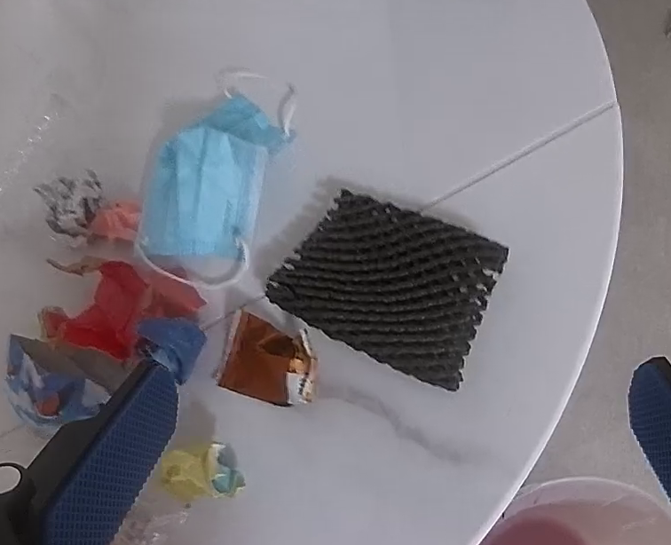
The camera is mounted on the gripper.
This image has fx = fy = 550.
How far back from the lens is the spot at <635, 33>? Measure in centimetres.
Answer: 136 centimetres
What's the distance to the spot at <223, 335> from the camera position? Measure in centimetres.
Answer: 37 centimetres
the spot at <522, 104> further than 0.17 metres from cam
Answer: yes
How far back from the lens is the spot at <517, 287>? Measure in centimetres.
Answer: 34 centimetres
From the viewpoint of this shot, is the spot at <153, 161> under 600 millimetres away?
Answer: yes
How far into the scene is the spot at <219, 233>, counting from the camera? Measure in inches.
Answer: 15 inches
